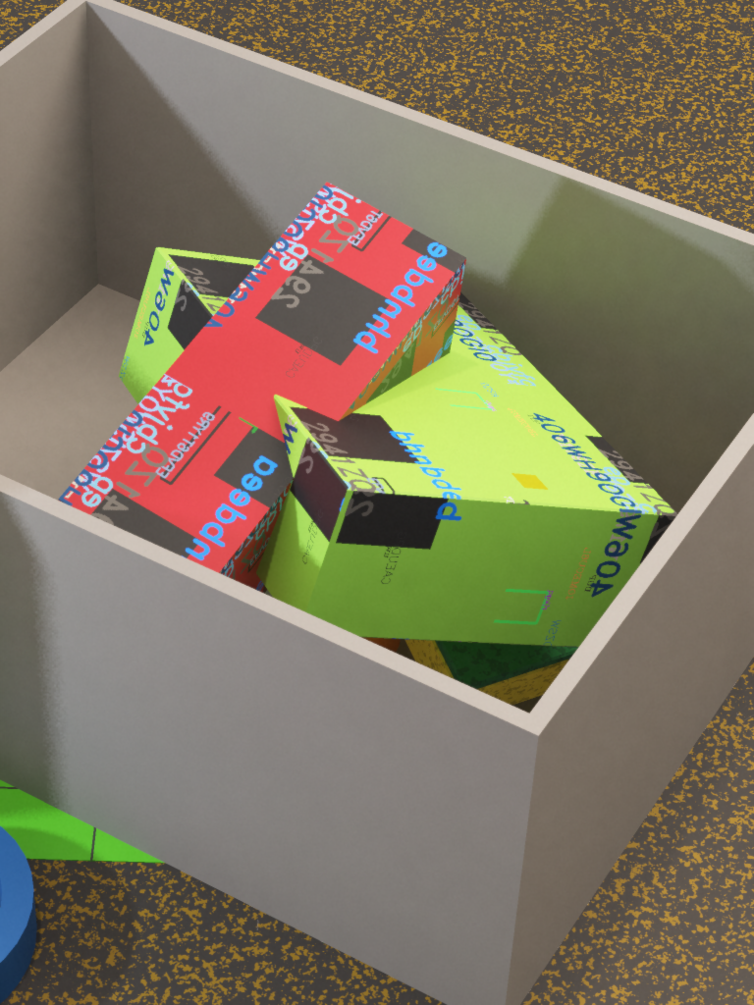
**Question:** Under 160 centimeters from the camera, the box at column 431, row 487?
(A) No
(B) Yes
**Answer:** (B) Yes

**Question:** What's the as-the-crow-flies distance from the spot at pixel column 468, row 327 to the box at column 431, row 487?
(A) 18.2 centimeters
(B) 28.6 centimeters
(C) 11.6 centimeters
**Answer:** (A) 18.2 centimeters

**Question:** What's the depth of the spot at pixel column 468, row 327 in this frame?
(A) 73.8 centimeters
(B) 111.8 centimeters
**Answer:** (B) 111.8 centimeters

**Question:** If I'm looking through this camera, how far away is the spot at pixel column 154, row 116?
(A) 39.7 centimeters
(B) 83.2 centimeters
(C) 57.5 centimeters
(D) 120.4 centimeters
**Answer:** (D) 120.4 centimeters

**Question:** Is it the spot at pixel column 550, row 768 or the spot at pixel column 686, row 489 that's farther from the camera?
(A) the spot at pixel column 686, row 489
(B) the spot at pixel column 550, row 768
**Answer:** (A) the spot at pixel column 686, row 489

